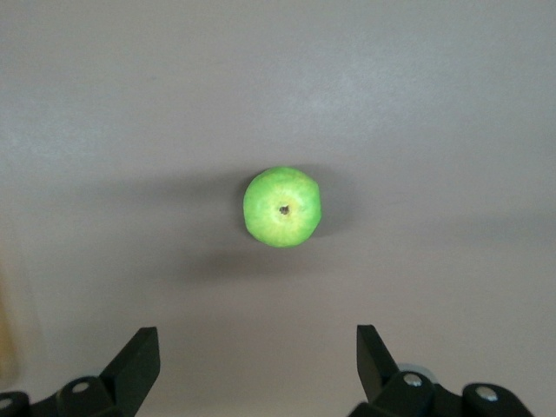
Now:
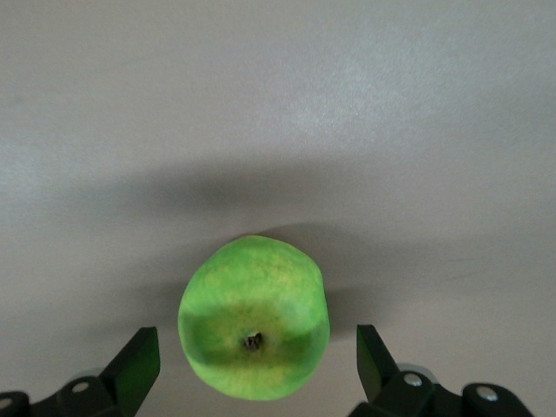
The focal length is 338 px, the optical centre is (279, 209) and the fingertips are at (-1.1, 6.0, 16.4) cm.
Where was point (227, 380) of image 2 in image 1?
[269, 228]
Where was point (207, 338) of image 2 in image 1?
[261, 205]
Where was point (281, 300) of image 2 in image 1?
[300, 190]
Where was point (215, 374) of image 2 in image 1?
[264, 225]
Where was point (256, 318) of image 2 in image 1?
[287, 197]
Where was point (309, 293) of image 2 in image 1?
[313, 190]
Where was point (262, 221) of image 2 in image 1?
[287, 159]
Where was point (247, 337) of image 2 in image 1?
[282, 206]
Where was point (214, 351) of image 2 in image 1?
[264, 212]
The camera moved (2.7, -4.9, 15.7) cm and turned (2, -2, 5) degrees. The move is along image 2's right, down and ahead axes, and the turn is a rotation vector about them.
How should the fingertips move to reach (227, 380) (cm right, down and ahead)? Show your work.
Same point in image 1: (269, 228)
Lens distortion: small
Corrected for the turn = (269, 228) rotated by (-2, 2, -5) degrees = (283, 240)
Shift in y = 240 - 380 = -140 px
Pixels from centre = 240 - 209 = 31 px
Depth = (focal length * move down - pixels from centre * move ahead) / shift = (338 * (-4.9) - 31 * 15.7) / (-140) = (-1656.2 - 486.7) / (-140) = -2142.9 / (-140) = 15.3 cm
Right of the camera = (x - centre x) * depth / focal length = (227 - 279) * 15.3 / 338 = -2.4 cm
Down from the camera = (y - centre y) * depth / focal length = (380 - 209) * 15.3 / 338 = 7.7 cm
Offset = (right, down, depth) - fingertips = (-2.4, 7.7, 15.3) - (-1.1, 6.0, 16.4) = (-1.3, 1.7, -1.1) cm
Between the fingers? maybe
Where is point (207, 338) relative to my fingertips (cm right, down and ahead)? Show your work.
Same point in image 1: (261, 205)
Lens distortion: small
Corrected for the turn = (261, 205) rotated by (-2, 2, -5) degrees = (273, 218)
Shift in y = 218 - 338 = -120 px
Pixels from centre = 218 - 209 = 9 px
Depth = (focal length * move down - pixels from centre * move ahead) / shift = (338 * (-4.9) - 9 * 15.7) / (-120) = (-1656.2 - 141.3) / (-120) = -1797.5 / (-120) = 15.0 cm
Right of the camera = (x - centre x) * depth / focal length = (207 - 279) * 15.0 / 338 = -3.2 cm
Down from the camera = (y - centre y) * depth / focal length = (338 - 209) * 15.0 / 338 = 5.7 cm
Offset = (right, down, depth) - fingertips = (-3.2, 5.7, 15.0) - (-1.1, 6.0, 16.4) = (-2.1, -0.3, -1.4) cm
Between the fingers? maybe
